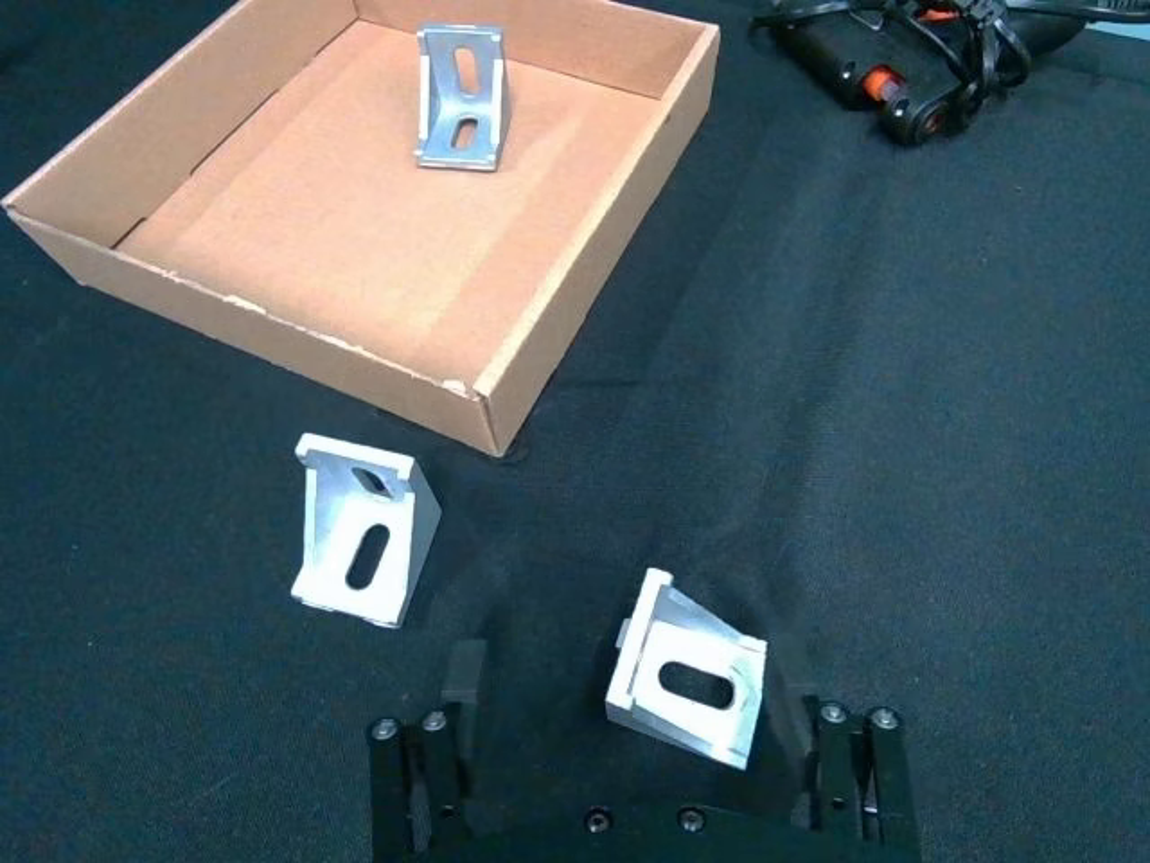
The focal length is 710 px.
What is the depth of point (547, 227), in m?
0.291
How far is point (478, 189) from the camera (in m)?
0.303
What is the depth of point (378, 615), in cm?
21.1
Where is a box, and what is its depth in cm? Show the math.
Pixel: (248, 198)
Edge pixels: (172, 60), (623, 248)
Span in the image = √((623 - 172)² + (248 - 60)²) = 489 px
Real span ≈ 20.5 cm
Depth = focal length × real span / span in the image = 710 × 20.5 / 489 = 29.8 cm
